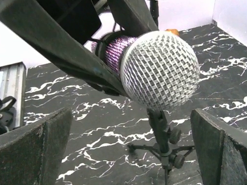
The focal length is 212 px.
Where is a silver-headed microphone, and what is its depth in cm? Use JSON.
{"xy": [160, 70], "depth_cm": 12.0}
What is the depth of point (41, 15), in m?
0.124
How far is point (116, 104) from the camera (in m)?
0.534
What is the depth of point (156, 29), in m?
0.169
